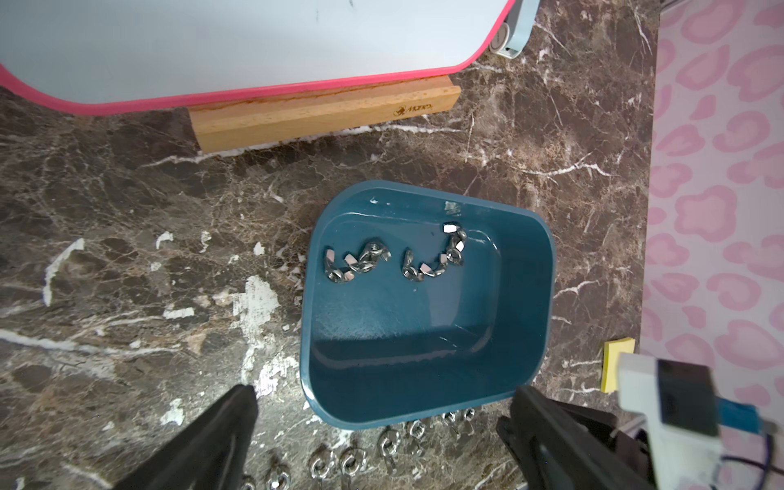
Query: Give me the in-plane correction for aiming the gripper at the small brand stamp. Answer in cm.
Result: Shift 2.4 centimeters right and 8.0 centimeters up.
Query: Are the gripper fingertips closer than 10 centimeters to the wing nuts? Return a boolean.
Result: False
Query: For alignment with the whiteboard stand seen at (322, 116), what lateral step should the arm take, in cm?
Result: About 3.9 centimeters left, I think.
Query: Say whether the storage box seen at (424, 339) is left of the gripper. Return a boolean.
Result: False
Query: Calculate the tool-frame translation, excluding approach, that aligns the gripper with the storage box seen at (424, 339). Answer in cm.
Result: The gripper should go 4.4 centimeters right and 12.5 centimeters down.
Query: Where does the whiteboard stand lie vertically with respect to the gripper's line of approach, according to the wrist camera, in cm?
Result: You need 7.7 centimeters up.
